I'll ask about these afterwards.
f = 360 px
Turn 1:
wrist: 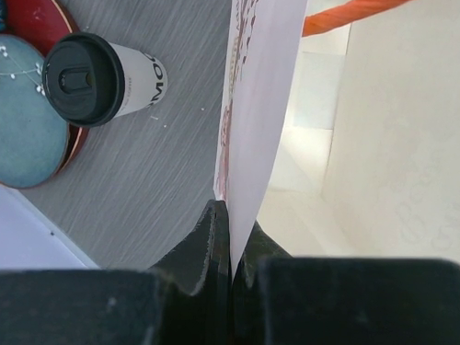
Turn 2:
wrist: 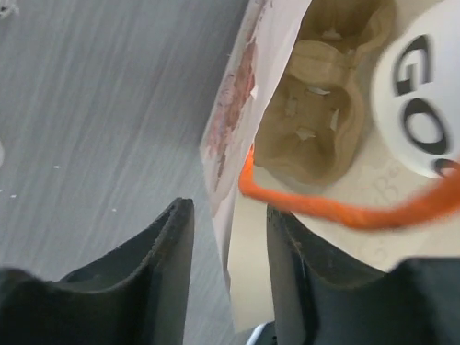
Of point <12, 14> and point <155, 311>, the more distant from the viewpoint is point <12, 14>.
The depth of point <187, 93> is 36.6 cm.
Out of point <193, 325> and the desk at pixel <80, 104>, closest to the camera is the desk at pixel <80, 104>.
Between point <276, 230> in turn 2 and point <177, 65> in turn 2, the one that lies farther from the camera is point <177, 65> in turn 2.
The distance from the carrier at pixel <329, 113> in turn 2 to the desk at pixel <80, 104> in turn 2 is 24.2 cm.
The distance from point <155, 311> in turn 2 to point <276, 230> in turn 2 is 4.9 cm.
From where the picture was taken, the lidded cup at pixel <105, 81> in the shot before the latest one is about 32.1 cm away.
